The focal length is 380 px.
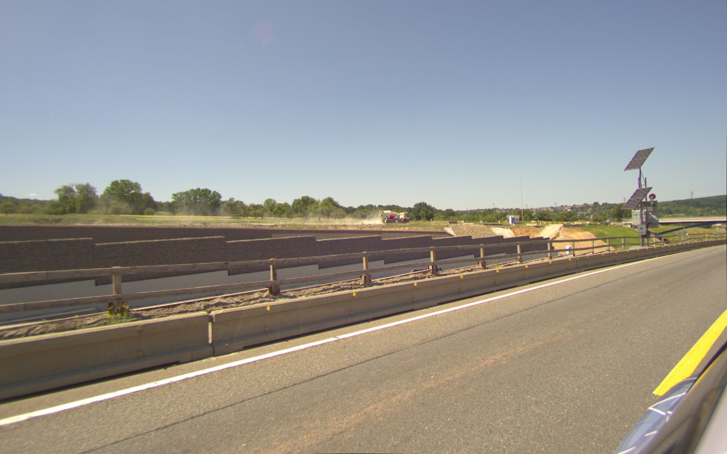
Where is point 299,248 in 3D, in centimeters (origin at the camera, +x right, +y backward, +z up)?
(-629, -3978, -266)

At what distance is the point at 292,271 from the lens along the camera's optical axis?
3884cm

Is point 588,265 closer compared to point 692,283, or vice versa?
point 692,283

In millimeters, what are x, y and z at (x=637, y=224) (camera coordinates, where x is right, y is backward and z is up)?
(17977, -24273, -144)

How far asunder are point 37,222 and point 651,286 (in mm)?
81434

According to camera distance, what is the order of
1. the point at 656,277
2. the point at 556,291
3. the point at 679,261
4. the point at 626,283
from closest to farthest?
the point at 556,291 < the point at 626,283 < the point at 656,277 < the point at 679,261

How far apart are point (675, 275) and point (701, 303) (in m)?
4.54

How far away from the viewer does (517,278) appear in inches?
379

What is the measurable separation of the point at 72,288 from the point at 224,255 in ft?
37.1

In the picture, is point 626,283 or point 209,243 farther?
point 209,243

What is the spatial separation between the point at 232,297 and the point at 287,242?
767 centimetres

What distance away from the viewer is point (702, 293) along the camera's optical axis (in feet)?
26.8

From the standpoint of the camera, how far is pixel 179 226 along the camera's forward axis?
3036 inches

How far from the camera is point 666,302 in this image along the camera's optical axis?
283 inches

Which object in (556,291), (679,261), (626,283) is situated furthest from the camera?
(679,261)

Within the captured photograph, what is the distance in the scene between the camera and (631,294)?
804 cm

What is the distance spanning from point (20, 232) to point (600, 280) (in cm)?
8051

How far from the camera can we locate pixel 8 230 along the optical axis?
60645 millimetres

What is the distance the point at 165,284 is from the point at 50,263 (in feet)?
25.3

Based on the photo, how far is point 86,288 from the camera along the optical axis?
1094 inches

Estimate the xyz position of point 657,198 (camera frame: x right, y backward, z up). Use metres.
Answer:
(18.56, -23.37, 1.46)

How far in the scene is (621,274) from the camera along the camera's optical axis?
1097cm

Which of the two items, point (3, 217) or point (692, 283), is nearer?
point (692, 283)
